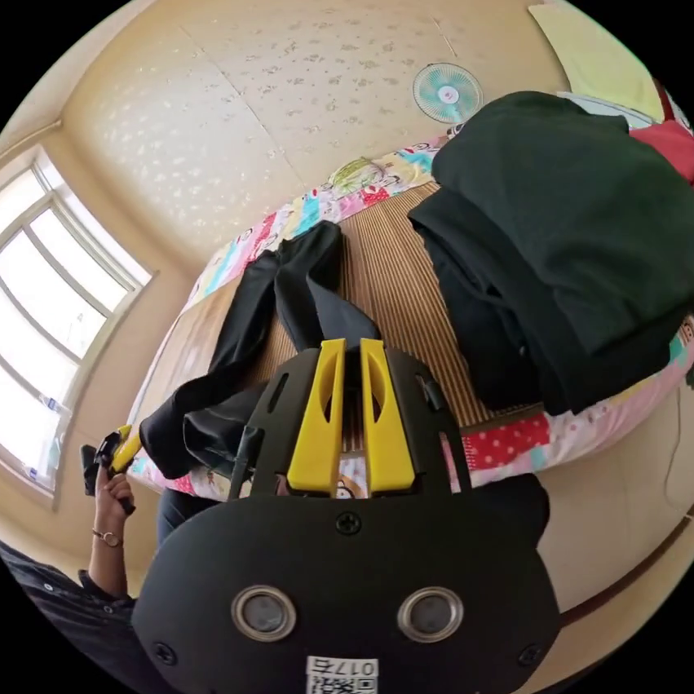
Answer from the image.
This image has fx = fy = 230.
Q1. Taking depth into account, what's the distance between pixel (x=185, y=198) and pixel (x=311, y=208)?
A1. 105.5 cm

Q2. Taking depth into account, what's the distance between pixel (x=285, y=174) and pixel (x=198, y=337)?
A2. 112.2 cm

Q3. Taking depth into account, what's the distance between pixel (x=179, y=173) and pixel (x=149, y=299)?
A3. 93.5 cm

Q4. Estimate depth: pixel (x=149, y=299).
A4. 130.5 cm

